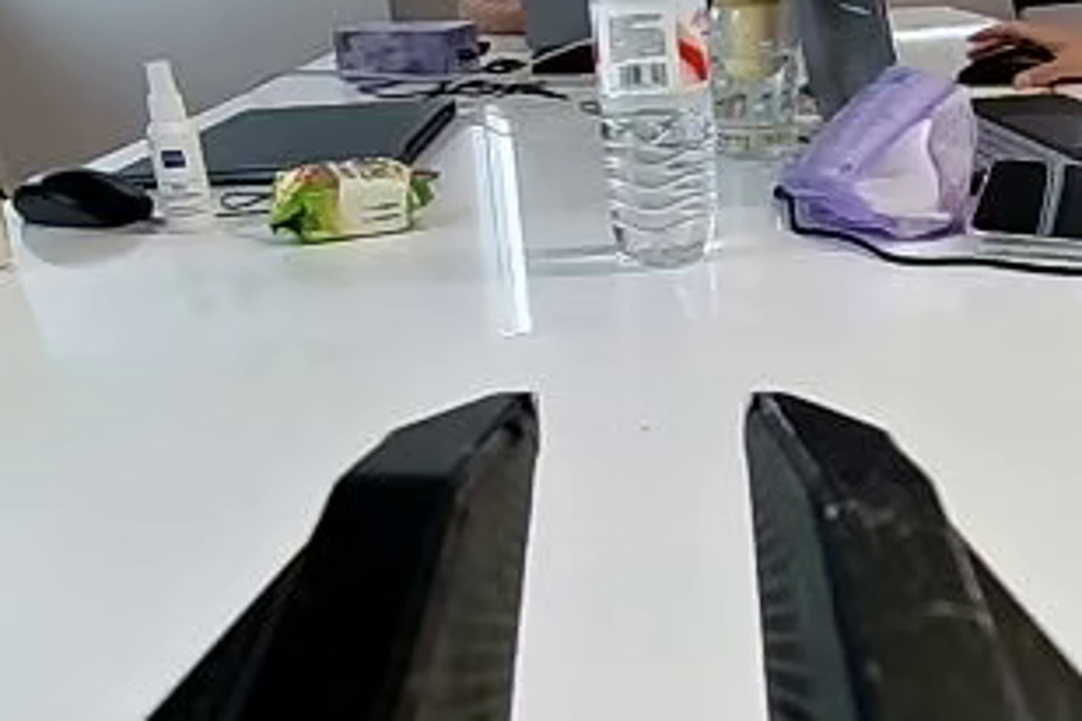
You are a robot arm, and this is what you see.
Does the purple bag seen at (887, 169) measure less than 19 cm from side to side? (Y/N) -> Y
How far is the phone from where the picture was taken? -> 61.8 cm
